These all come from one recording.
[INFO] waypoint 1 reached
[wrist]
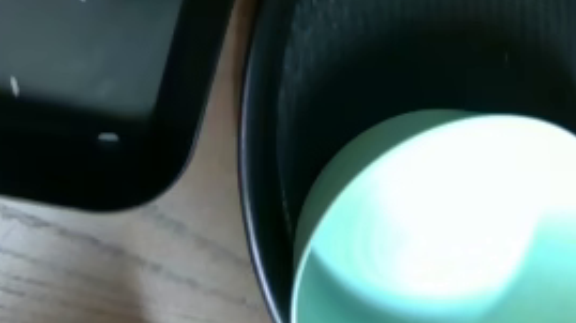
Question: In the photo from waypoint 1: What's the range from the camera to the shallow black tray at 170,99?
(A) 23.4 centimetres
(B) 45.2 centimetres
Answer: A

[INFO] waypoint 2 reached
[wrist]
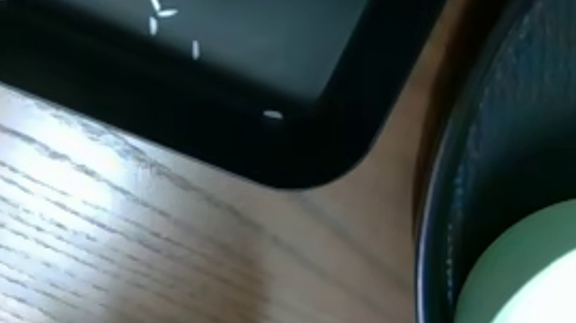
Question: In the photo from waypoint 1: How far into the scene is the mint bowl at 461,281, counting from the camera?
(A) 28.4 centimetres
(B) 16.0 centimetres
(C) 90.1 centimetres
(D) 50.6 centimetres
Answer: A

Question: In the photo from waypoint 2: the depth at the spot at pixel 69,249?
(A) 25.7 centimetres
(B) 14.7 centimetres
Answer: A

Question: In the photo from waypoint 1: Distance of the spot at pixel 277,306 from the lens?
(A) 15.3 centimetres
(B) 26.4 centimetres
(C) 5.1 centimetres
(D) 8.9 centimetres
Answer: B

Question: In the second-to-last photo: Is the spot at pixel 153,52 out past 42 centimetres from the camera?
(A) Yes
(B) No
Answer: B

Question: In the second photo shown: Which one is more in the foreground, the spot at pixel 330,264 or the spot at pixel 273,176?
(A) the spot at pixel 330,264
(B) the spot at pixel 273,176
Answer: B

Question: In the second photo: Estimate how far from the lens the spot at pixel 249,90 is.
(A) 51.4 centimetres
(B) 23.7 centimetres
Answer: B

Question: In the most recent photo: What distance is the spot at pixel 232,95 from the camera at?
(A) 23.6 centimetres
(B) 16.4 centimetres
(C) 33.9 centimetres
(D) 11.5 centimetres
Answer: A

